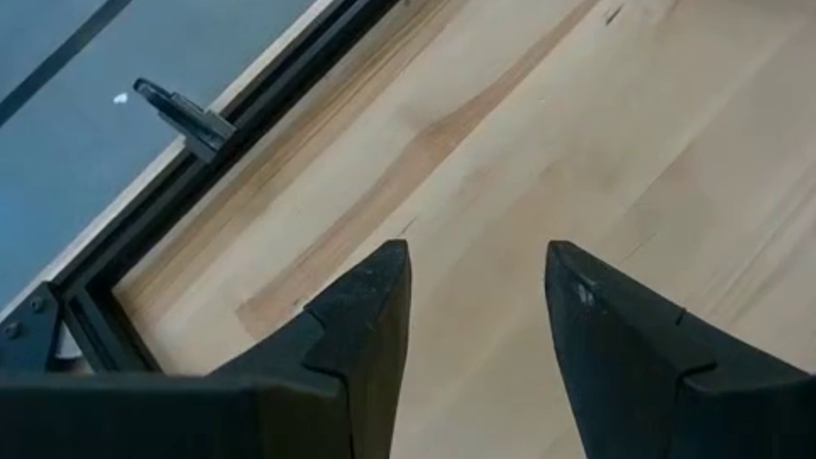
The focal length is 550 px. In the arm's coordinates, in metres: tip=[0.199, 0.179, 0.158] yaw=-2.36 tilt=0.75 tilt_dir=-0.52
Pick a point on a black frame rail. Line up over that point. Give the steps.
Black frame rail: pixel (109, 339)
Spot straight below the gripper: (542, 335)
Offset right in the picture ≈ -0.228 m
Offset up in the picture ≈ 0.001 m
Picture right, in the arm's axes = (cos(yaw), sin(yaw)) = (cos(-2.36), sin(-2.36)) = (-0.710, -0.704)
Picture up, in the arm's axes = (-sin(yaw), cos(yaw)) = (0.704, -0.710)
Move = offset right · picture right + offset up · picture up = -0.228 · (-0.710, -0.704) + 0.001 · (0.704, -0.710) = (0.163, 0.160) m
Goal = tip + move = (0.199, 0.179) + (0.163, 0.160) = (0.362, 0.339) m
Distance to move = √(0.163² + 0.160²) = 0.228 m
Lined up already (within 0.02 m)? 0.228 ≥ 0.02, so no
